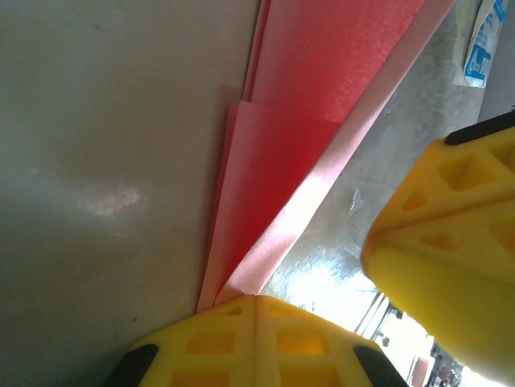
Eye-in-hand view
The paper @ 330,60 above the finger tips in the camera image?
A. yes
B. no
A
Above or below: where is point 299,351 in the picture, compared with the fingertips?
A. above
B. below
B
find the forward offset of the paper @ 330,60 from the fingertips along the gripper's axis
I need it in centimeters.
1.9 centimeters.
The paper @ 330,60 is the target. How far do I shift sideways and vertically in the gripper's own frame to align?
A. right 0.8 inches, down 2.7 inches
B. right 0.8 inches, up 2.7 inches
B
